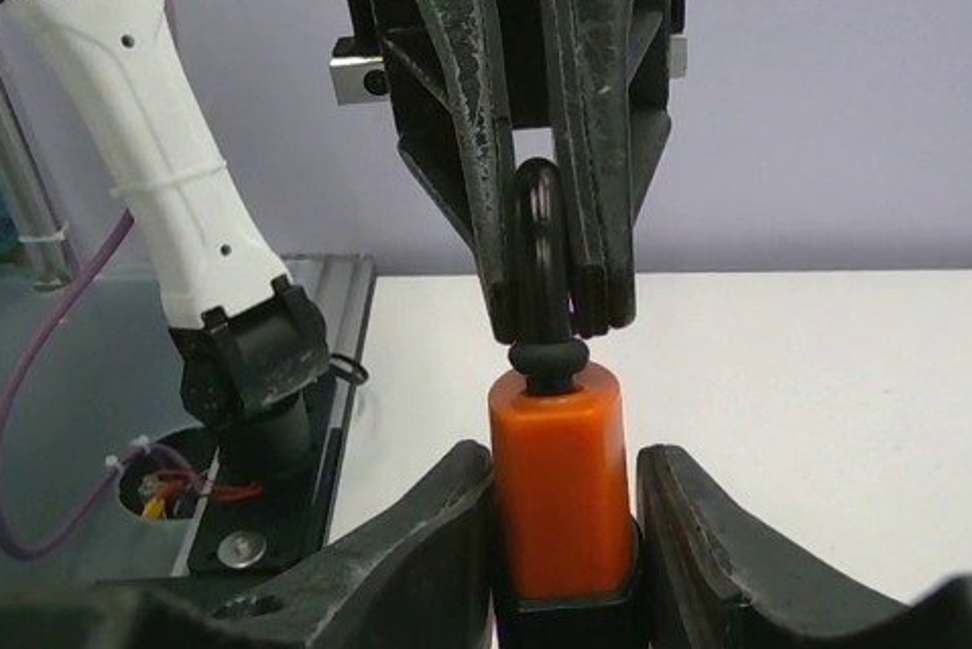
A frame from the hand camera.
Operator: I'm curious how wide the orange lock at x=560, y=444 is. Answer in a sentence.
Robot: To grasp the orange lock at x=560, y=444, the gripper must open about 0.7 in.
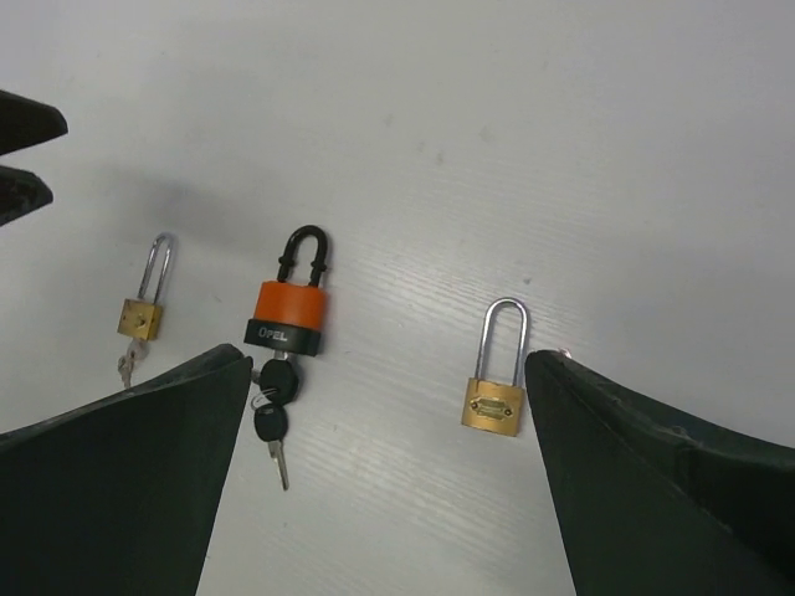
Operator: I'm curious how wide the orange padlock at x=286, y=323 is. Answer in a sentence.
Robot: To grasp the orange padlock at x=286, y=323, the gripper must open about 1.6 in.
